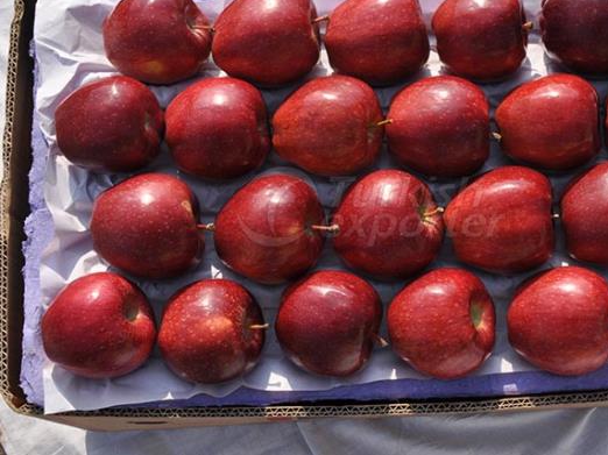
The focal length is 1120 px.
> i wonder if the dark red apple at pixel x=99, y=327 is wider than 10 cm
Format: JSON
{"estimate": false}
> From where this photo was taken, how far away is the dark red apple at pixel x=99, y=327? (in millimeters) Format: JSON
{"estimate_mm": 772}
